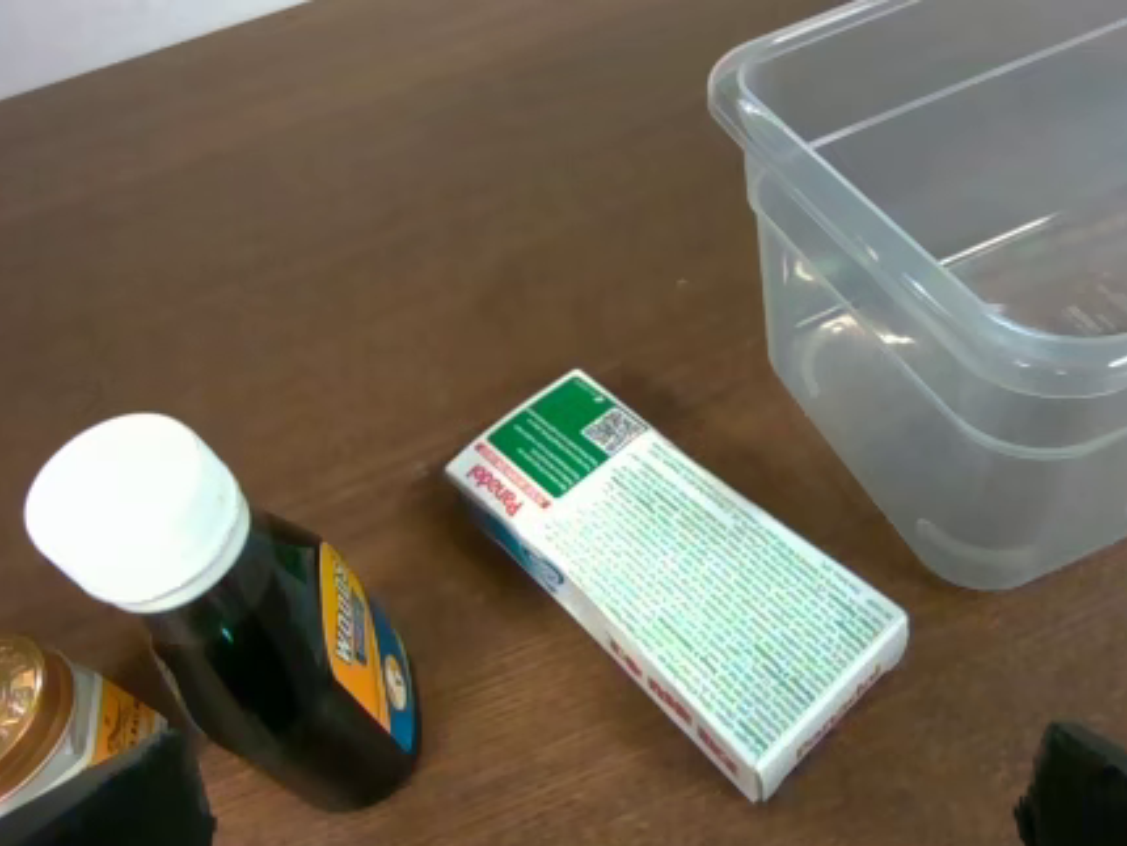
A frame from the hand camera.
To get the container at [6, 718] more centred, should the arm rotate the camera a bit right?
[1] no
[2] yes
1

Want the container at [6, 718] farther from the image centre? Push it from which side, left or right?
[1] left
[2] right
2

